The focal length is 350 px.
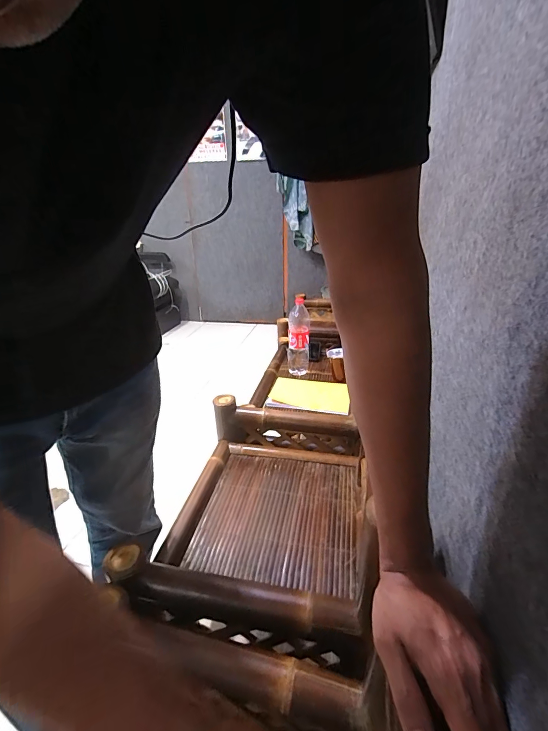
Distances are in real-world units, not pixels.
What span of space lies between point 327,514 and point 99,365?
2.110 ft

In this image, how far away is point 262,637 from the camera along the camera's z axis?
0.614 metres

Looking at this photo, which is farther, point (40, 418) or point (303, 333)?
point (303, 333)

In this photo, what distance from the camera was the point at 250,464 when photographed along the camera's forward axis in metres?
1.043

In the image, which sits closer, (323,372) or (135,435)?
(135,435)

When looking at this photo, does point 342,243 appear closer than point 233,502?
Yes

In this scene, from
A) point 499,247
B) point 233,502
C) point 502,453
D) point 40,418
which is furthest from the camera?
point 233,502

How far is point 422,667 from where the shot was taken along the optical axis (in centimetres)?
27.2

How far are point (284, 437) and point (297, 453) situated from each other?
0.071m

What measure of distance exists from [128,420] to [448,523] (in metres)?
0.494

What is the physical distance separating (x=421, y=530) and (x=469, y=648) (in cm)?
9.1

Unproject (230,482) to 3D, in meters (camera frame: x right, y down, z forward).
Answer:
(-0.121, 0.330, 0.985)

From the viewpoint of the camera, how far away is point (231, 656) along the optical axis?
0.500 meters

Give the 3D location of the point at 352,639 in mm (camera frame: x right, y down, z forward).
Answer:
(120, 418, 535)

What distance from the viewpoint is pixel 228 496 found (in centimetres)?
94.9

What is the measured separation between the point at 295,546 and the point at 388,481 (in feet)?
1.856

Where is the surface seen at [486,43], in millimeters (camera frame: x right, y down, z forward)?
(261, -396, 431)

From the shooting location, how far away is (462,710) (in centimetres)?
25.2

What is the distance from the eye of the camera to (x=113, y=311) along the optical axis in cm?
49.8

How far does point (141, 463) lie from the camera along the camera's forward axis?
2.163ft

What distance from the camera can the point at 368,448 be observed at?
0.322 m

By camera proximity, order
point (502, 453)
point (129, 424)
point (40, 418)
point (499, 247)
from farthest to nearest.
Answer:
point (129, 424)
point (40, 418)
point (499, 247)
point (502, 453)

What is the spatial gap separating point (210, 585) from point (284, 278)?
2.451m
